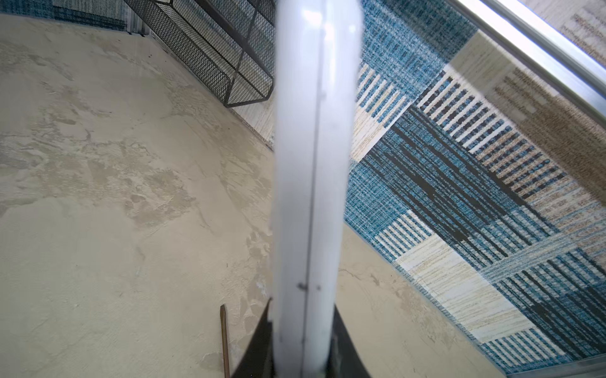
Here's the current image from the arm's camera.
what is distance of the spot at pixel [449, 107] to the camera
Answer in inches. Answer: 14.4 in
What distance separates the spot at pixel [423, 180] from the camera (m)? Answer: 0.424 m
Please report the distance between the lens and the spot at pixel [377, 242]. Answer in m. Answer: 0.510 m
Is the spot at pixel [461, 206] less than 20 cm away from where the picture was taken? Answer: no
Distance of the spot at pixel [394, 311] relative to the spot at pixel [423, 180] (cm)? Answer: 23.9 cm
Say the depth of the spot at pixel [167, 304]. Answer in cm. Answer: 21.8 cm
